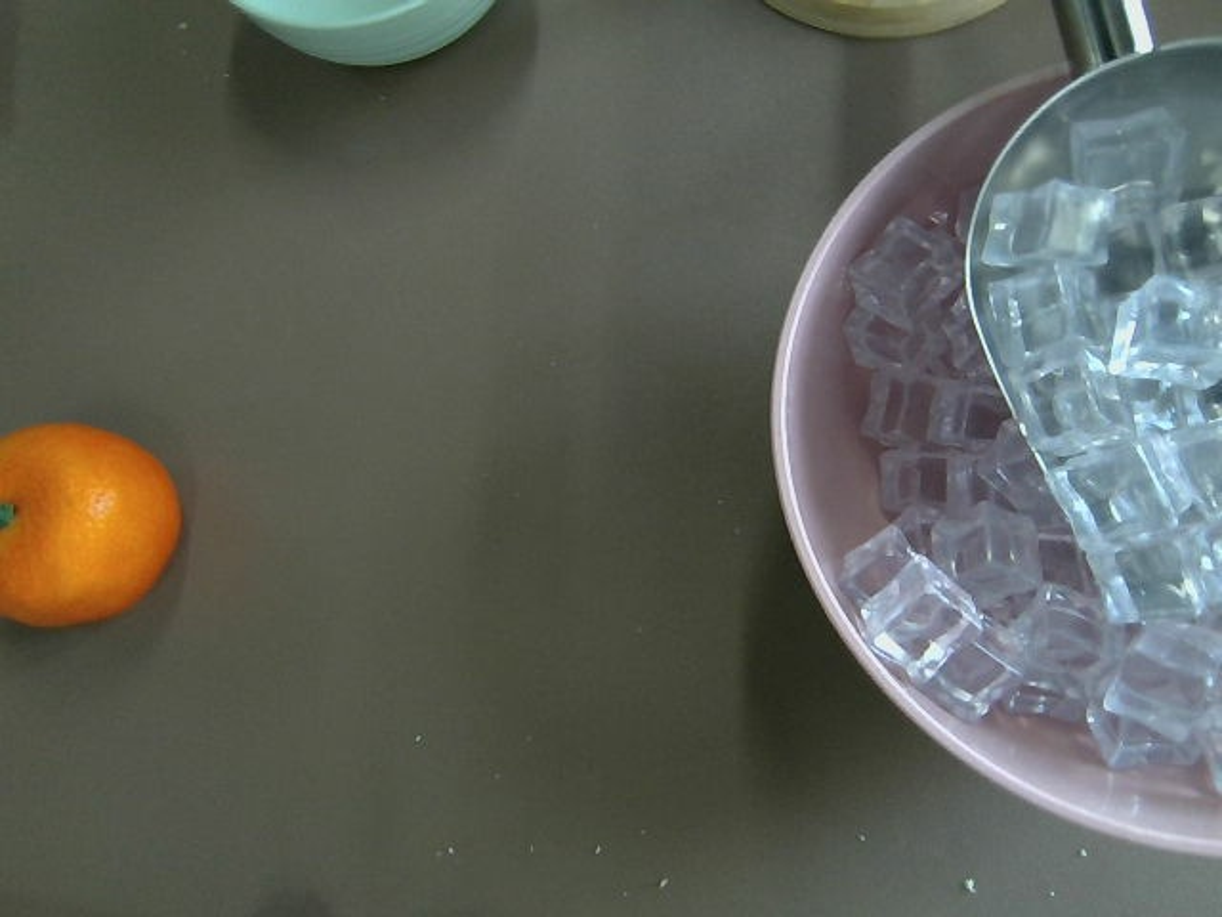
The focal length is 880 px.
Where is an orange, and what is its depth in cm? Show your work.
Position in the image: (83, 526)
Edge pixels: (91, 426), (91, 621)
Size in pixels = 621 - 426 = 195 px
Actual size: about 6.9 cm
Distance = focal length * actual size / size in pixels = 880 * 6.9 / 195 = 31.1 cm
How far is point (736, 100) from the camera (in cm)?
35.5
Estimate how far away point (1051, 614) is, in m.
0.24
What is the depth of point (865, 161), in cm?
34.4
